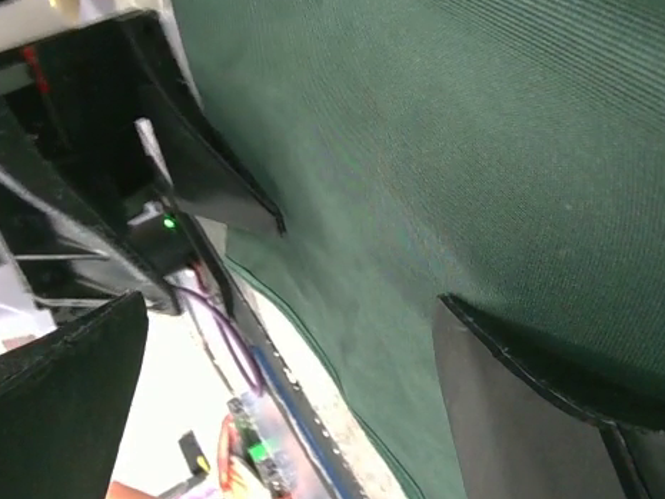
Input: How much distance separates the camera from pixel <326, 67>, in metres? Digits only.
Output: 0.155
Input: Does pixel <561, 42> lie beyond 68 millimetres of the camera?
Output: Yes
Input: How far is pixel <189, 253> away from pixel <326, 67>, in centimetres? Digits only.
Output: 41.8
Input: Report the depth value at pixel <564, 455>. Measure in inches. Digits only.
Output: 2.9
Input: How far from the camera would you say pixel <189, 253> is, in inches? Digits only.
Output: 21.5
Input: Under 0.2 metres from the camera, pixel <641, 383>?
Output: Yes
